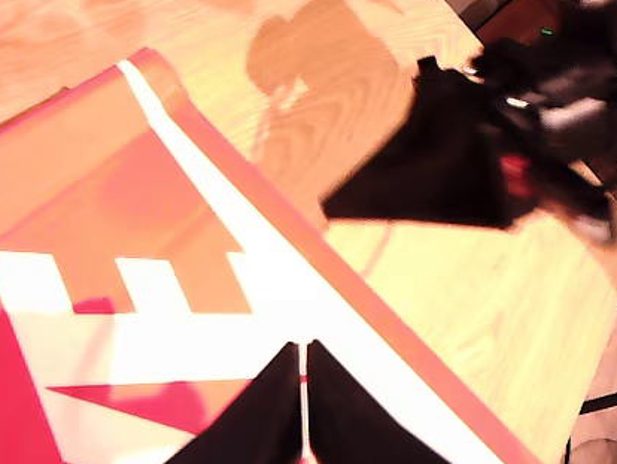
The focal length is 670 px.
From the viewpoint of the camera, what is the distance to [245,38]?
0.491 m

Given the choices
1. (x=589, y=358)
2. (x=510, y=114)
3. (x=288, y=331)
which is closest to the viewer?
(x=510, y=114)

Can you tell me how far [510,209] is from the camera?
0.295 m

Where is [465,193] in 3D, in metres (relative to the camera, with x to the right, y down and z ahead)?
(0.067, -0.017, 0.290)

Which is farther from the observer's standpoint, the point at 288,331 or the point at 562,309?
the point at 562,309

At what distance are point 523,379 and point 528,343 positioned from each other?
0.031 meters

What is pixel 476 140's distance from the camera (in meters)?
0.286

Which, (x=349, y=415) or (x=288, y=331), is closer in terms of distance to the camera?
(x=349, y=415)

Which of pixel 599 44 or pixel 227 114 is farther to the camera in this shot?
pixel 227 114

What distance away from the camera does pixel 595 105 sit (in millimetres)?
280

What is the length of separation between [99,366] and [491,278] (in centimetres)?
31.7

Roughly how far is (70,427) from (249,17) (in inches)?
12.74

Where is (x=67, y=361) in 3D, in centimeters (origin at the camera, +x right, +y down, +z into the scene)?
(-11.4, 6.2, 31.8)

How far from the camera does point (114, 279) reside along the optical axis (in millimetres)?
348

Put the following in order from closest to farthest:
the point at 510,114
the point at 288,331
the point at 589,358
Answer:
the point at 510,114 < the point at 288,331 < the point at 589,358

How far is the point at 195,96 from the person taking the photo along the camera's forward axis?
442 millimetres

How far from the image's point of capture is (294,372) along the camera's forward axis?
0.382 ft

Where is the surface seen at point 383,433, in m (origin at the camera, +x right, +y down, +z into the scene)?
(0.010, 0.028, 0.094)

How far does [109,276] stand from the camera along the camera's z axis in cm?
34.7

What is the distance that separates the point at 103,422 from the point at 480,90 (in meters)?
0.229

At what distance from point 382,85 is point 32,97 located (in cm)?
28.4

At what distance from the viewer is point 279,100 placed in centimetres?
48.2

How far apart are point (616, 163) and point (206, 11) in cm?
31.1
